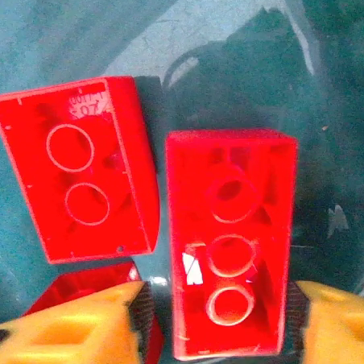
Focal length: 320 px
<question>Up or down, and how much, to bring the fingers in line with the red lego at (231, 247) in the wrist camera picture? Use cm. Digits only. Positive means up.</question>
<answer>+1.6</answer>
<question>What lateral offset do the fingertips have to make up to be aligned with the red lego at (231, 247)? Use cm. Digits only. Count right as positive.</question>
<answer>+0.3</answer>
